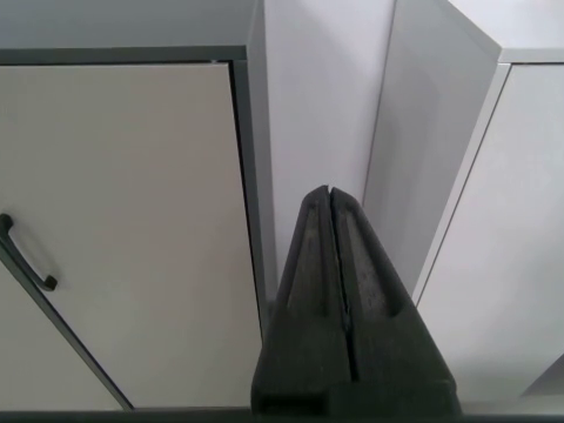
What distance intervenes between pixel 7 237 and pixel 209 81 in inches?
9.56

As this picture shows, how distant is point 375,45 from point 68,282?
0.457 m

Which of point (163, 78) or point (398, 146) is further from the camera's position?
point (398, 146)

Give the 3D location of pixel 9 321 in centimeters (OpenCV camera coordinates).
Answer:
(-31.4, 12.7, 45.3)

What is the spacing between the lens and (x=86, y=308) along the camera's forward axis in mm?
441

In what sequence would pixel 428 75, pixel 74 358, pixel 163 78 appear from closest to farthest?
pixel 163 78
pixel 428 75
pixel 74 358

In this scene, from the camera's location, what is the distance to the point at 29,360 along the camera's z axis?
520mm

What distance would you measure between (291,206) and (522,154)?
0.435 metres

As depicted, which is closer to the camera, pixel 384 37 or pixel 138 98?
pixel 138 98

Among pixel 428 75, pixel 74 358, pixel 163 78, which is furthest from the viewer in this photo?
pixel 74 358

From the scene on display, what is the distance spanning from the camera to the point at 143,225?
35.2 cm

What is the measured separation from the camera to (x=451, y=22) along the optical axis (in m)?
0.308

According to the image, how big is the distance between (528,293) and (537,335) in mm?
109

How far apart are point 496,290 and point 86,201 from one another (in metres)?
0.423

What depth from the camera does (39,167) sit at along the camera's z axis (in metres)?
0.310

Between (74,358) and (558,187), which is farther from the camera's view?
(74,358)

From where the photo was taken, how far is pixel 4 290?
16.33 inches

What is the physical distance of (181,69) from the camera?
0.257 metres

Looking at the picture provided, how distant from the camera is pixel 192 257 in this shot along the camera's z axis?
385 mm

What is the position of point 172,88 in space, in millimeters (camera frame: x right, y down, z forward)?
(-74, -84, 265)

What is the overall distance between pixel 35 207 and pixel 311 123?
37.1 centimetres

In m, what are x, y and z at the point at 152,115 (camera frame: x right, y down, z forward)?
(-0.092, -0.068, 0.279)

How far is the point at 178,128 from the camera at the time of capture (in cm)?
28.5
